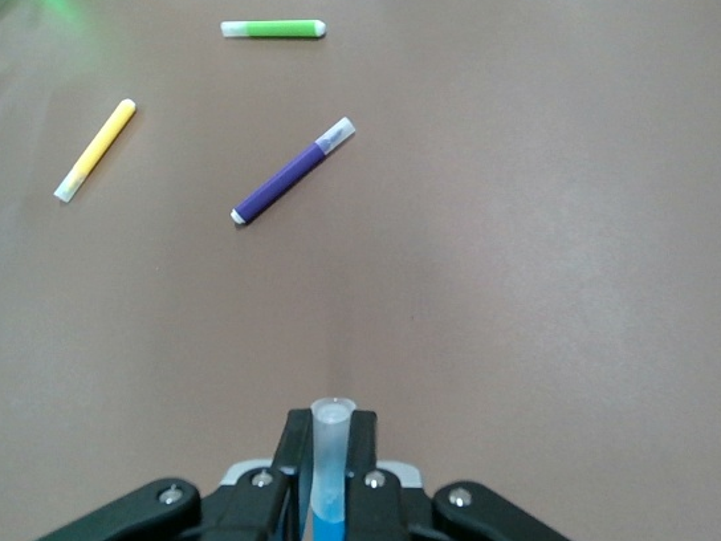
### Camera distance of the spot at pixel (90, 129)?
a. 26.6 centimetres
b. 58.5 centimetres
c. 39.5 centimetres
b.

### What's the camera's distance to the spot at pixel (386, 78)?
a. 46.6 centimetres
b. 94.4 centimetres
a.

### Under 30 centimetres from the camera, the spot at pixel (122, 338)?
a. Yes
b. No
b.

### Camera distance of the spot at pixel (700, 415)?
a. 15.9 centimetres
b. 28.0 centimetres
b.

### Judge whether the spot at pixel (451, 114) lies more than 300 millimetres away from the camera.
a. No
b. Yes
b.

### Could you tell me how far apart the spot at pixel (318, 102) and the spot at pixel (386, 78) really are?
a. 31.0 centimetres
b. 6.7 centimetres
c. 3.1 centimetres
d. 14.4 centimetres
b.

